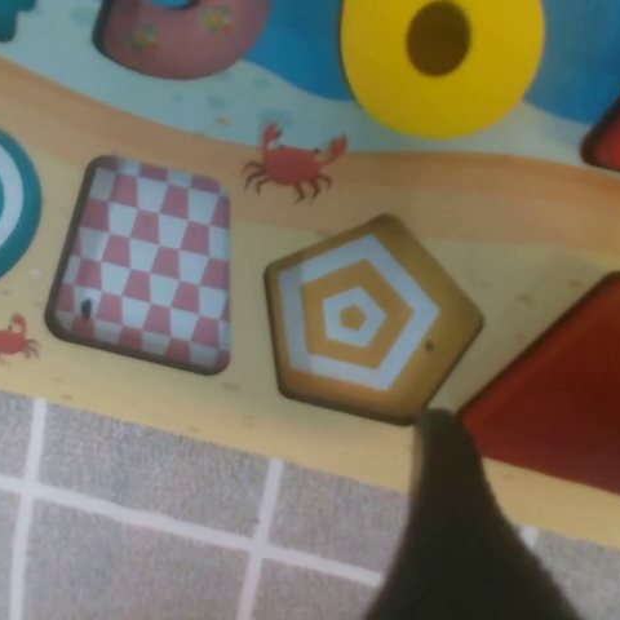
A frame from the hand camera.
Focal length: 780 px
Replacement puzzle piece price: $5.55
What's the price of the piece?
The replacement piece costs $5.55.
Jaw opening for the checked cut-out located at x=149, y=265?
Roughly 3.1 centimetres.
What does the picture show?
It shows a close-up of a child's shape board with a beach design, resting on a checked cloth.
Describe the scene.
A colourful beach-themed shape board lies on a grey cloth with white grid lines. It has several bright shapes and small printed crabs on a sandy background. A dark, blurry object reaches in from the bottom edge.
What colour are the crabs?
The crabs are red.
